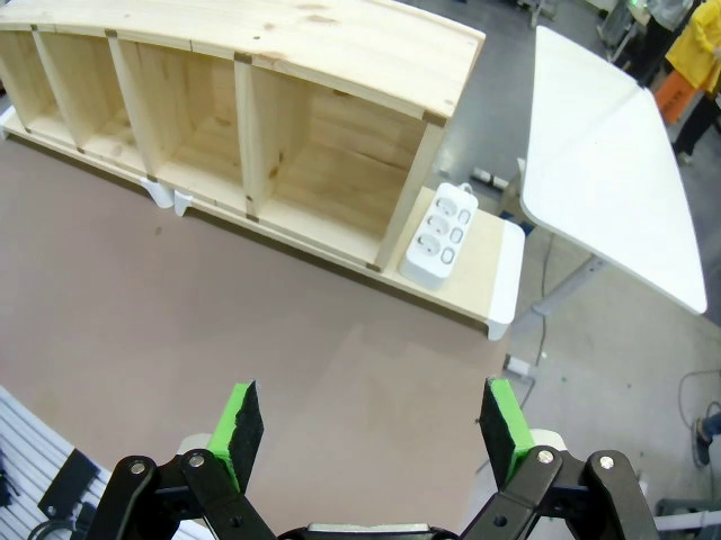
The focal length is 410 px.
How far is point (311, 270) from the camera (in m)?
0.619
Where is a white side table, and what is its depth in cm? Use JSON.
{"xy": [610, 168], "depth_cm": 93.6}
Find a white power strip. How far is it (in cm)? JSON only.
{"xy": [439, 235], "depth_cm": 58.5}
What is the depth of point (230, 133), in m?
0.633
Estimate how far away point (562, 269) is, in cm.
190.8
